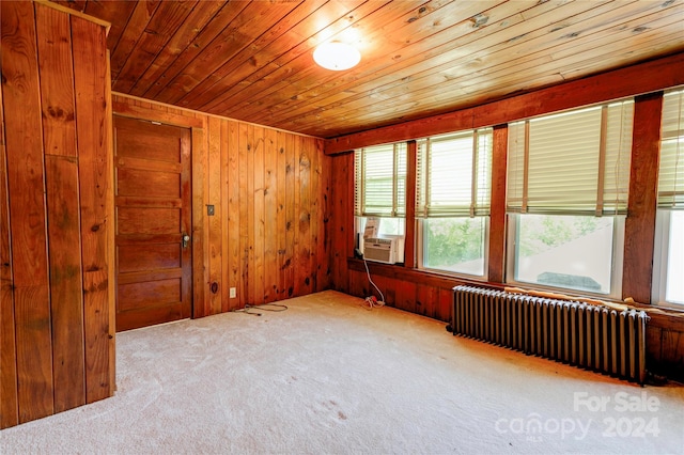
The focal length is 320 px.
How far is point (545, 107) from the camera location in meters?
2.76

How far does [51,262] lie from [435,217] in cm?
334

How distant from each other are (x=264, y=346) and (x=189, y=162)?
6.99ft

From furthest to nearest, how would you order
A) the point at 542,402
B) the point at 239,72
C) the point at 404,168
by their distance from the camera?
1. the point at 404,168
2. the point at 239,72
3. the point at 542,402

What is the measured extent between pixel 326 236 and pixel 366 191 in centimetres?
98

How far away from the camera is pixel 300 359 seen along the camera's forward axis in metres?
2.64

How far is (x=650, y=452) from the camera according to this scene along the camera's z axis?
5.31 feet

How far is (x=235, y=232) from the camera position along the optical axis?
391 cm

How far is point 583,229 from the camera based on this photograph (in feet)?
9.01

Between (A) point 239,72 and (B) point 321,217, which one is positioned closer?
(A) point 239,72

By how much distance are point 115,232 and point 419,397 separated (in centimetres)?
307

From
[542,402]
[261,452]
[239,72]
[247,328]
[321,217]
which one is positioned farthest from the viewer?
[321,217]

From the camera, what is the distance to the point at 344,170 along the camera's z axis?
4734 mm

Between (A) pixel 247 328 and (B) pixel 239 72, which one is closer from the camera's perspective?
(B) pixel 239 72

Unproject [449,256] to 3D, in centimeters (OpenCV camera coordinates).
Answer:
(123, 34, 366)

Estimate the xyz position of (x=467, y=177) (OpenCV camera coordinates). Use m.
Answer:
(1.35, -0.53, 3.44)

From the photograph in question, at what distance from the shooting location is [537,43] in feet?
6.52

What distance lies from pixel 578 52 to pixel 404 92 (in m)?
1.25

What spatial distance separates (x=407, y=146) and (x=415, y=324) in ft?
6.90

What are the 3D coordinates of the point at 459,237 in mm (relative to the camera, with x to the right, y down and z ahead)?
(1305, 113, 3566)

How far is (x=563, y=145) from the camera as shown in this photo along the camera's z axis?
2.76 metres

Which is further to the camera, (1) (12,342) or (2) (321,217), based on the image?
(2) (321,217)

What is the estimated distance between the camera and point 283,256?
174 inches
